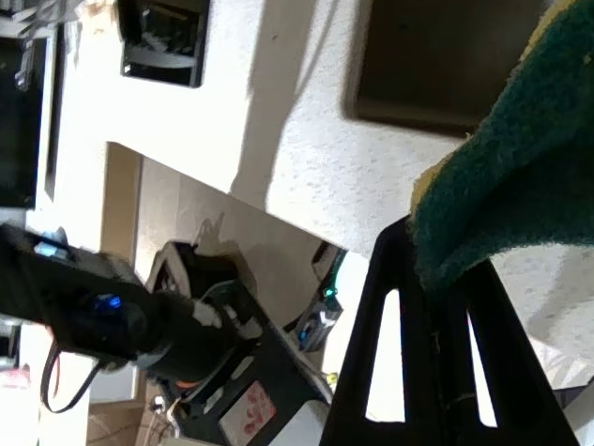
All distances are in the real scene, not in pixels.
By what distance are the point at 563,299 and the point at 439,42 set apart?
0.288 meters

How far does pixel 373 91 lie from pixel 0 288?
34.4 centimetres

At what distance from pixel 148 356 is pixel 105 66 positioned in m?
0.648

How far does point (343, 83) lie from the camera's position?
499 millimetres

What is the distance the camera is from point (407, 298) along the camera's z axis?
0.327 feet

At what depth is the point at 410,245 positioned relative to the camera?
0.345 ft

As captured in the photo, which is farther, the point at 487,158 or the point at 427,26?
the point at 427,26

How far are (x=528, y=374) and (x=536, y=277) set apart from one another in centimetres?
25.8

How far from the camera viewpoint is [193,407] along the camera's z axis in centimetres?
64.8

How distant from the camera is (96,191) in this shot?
47.52 inches

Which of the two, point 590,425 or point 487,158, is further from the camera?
point 590,425

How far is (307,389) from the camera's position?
559 mm

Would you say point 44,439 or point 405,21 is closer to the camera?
point 405,21

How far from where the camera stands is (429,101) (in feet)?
1.747

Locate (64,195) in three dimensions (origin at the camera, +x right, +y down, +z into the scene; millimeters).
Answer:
(-473, -54, 1324)

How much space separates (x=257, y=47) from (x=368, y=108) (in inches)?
6.84

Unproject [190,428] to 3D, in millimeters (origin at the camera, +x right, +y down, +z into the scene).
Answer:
(-110, 217, 642)

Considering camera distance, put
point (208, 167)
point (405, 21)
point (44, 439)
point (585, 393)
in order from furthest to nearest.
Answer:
point (44, 439) → point (585, 393) → point (208, 167) → point (405, 21)

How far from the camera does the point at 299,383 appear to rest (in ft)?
1.869

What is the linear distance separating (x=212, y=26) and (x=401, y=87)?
0.975 feet

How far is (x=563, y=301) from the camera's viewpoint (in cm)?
31.1

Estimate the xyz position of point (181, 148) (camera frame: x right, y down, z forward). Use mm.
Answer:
(-140, -92, 790)

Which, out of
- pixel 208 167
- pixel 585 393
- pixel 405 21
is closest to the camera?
pixel 405 21
